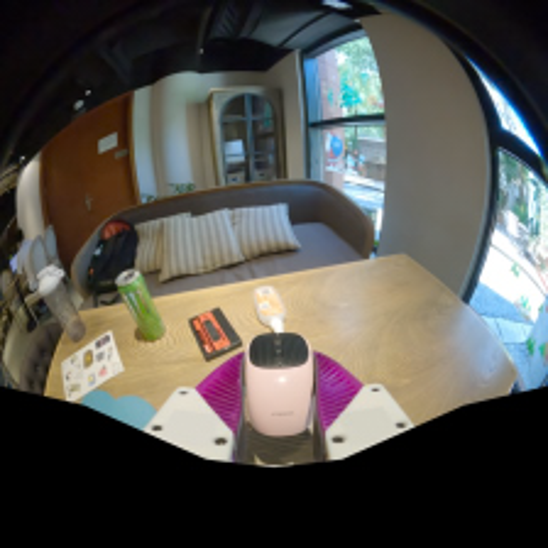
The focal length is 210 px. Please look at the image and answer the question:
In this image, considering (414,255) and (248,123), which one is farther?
(248,123)

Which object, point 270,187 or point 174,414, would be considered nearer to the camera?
point 174,414

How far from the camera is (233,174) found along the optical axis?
7.500 ft

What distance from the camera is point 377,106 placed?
104.3cm

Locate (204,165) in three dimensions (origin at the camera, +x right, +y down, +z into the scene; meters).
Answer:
(-0.901, -1.391, 2.396)

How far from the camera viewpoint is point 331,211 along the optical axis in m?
1.31

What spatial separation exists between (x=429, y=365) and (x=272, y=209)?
1198 millimetres

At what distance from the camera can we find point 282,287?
1.768ft

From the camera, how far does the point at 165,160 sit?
83.34 inches

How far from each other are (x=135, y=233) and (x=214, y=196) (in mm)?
604

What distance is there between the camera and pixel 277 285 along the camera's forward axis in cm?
54.9

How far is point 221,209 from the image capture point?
1343 millimetres

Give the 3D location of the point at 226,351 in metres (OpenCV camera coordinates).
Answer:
(-0.089, 0.143, 0.370)

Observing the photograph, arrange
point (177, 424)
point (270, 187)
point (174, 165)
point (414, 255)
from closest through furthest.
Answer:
point (177, 424), point (414, 255), point (270, 187), point (174, 165)

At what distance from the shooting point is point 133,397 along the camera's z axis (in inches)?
10.61

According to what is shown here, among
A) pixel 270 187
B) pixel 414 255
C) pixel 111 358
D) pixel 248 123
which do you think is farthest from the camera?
pixel 248 123

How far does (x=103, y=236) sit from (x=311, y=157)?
81.27 inches

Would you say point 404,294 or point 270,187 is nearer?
point 404,294

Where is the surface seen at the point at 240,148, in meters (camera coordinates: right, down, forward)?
(-0.377, -1.415, 2.101)

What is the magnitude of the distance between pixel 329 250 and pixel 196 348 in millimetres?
899

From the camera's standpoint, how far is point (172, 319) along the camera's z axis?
17.89 inches

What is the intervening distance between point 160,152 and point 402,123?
8.387 ft

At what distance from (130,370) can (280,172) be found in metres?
2.62
